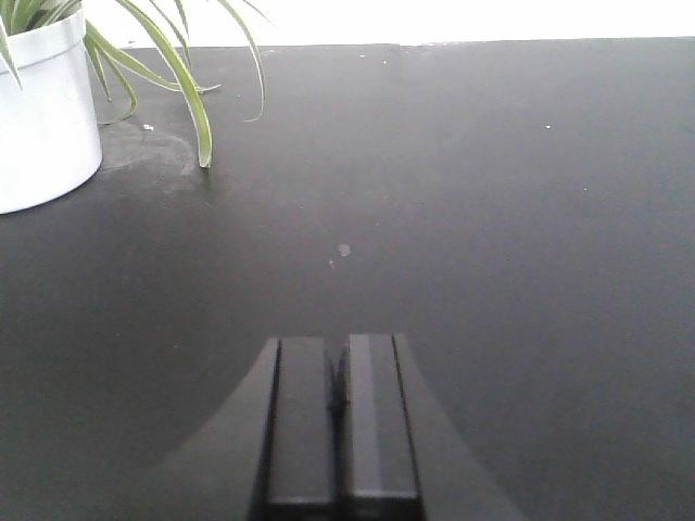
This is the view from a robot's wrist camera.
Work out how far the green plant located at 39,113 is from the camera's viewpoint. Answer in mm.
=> 390 millimeters
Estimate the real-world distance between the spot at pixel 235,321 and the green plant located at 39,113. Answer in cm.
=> 22.4 centimeters
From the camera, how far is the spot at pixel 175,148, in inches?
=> 19.5 inches
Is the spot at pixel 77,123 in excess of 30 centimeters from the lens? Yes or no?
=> Yes
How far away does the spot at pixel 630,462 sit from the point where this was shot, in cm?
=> 23.4 centimeters
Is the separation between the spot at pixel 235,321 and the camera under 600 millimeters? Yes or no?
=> Yes
